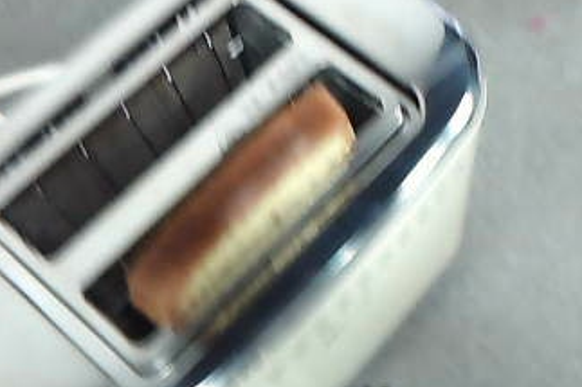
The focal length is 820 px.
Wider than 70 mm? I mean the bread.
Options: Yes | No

No

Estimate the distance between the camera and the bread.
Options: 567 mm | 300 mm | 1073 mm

300 mm

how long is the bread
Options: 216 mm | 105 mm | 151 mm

105 mm

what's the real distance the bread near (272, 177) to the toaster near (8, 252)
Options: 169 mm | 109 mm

109 mm

